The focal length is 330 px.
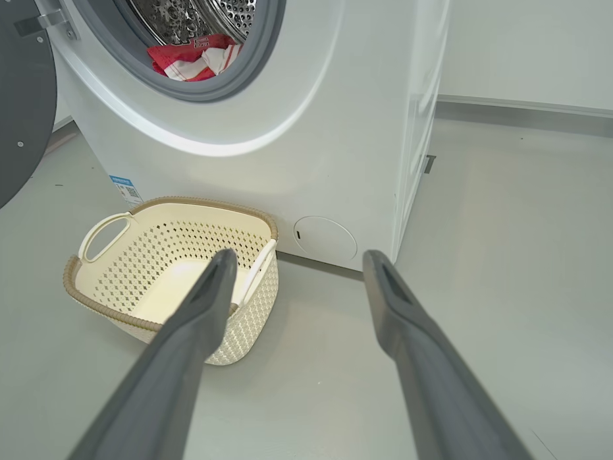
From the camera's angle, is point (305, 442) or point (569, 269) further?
point (569, 269)

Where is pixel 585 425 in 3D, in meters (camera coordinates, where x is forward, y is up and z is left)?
(0.408, -0.250, -0.357)

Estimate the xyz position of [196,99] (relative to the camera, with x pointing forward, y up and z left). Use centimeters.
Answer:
(48.3, 19.0, 16.1)

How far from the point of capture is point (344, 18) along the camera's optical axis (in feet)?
1.109

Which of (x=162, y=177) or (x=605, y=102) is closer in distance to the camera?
(x=162, y=177)

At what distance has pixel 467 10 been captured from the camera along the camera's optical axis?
0.807m

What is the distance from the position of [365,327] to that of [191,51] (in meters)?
0.520

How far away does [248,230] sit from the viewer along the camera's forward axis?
0.581 meters

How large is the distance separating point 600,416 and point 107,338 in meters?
0.749

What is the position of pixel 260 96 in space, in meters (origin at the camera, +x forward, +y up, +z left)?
(0.446, 0.177, 0.062)

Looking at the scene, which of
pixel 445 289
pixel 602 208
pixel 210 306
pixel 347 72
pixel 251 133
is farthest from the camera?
pixel 602 208

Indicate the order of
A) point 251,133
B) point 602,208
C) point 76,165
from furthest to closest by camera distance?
point 76,165 > point 602,208 > point 251,133

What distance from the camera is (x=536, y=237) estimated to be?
2.156 feet

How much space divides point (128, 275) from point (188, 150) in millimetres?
241

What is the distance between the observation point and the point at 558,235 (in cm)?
65.8

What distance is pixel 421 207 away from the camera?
74.6 cm

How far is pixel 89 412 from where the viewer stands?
448mm

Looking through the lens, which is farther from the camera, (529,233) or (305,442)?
(529,233)

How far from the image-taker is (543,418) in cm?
41.8

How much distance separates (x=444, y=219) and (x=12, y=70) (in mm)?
768

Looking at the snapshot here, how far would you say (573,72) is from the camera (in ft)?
2.683

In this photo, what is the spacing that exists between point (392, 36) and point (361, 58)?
0.119ft

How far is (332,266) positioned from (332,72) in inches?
14.18
